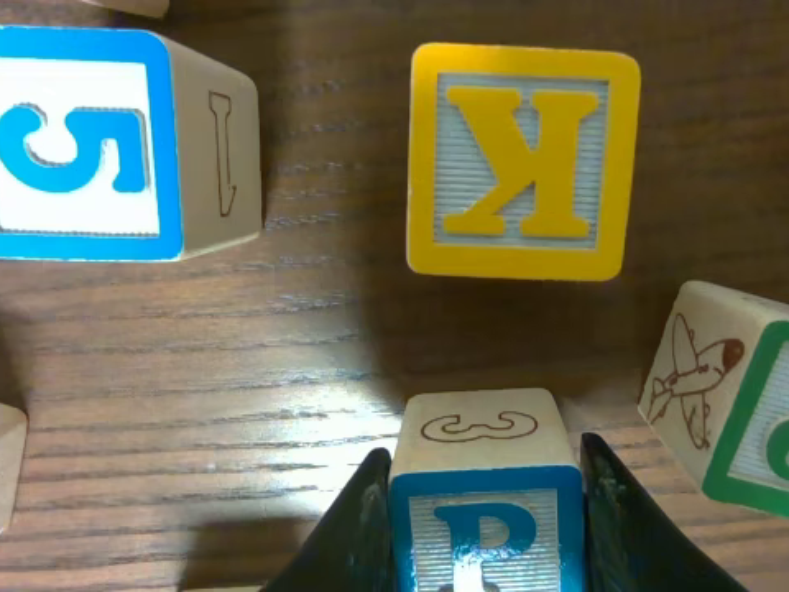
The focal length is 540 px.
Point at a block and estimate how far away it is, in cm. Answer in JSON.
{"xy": [521, 109], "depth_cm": 7.0}
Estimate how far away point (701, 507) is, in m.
0.116
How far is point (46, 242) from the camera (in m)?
0.073
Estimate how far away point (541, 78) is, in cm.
6.9
